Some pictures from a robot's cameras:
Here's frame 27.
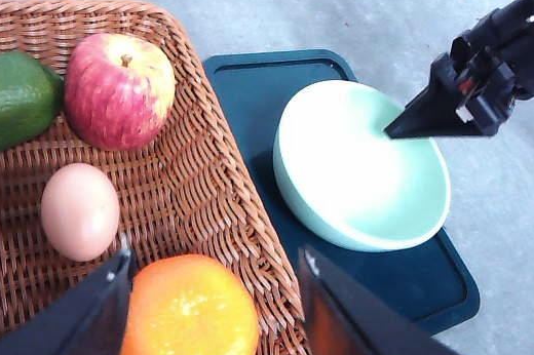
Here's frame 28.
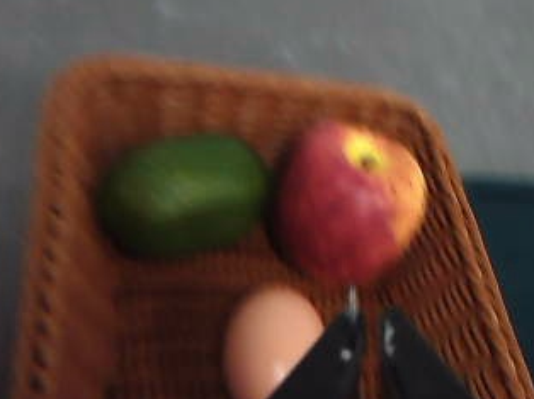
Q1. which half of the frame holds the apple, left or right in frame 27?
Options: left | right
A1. left

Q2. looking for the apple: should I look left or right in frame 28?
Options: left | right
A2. right

